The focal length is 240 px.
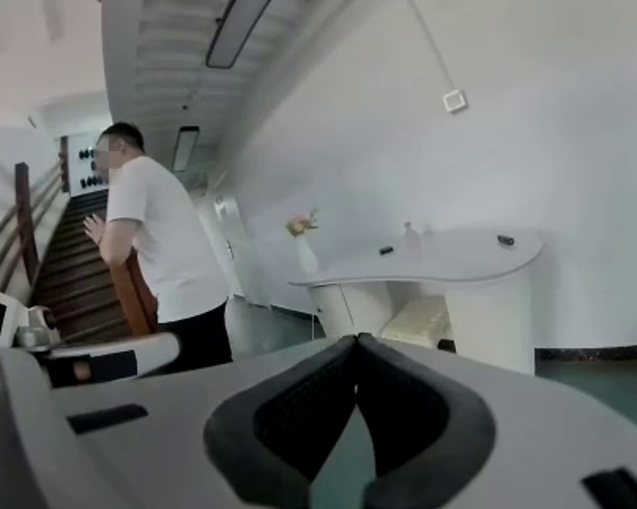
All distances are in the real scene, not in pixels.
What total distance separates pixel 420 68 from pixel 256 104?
178.4 cm

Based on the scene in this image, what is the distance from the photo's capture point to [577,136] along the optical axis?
47.2 cm

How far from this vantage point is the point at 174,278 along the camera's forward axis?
0.792 m

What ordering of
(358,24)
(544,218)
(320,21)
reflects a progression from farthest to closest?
(320,21)
(358,24)
(544,218)

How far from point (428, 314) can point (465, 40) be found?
4.125 feet

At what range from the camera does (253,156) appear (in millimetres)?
2424

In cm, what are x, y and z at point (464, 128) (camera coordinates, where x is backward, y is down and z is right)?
(-80.8, -53.7, 62.0)

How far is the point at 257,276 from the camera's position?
3348mm

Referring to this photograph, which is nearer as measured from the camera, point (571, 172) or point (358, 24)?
point (571, 172)

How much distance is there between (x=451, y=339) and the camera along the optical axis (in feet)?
3.962

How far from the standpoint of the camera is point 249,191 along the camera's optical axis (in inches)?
107.10

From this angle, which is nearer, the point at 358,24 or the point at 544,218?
the point at 544,218

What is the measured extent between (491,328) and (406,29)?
1373mm

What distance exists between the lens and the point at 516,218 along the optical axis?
76.9 cm

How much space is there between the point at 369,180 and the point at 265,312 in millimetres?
2644

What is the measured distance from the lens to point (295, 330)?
251.6 centimetres

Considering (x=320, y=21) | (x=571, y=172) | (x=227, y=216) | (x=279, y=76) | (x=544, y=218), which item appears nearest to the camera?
(x=571, y=172)

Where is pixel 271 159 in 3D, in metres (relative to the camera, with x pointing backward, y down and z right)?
(-2.129, -0.872, -0.456)

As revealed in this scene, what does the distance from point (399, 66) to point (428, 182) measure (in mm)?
619

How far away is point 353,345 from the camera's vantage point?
11.1cm

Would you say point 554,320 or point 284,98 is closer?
point 554,320

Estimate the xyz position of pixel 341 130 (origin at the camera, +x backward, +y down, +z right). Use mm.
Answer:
(-1365, -782, 127)

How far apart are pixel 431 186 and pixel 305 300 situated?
5.818 ft
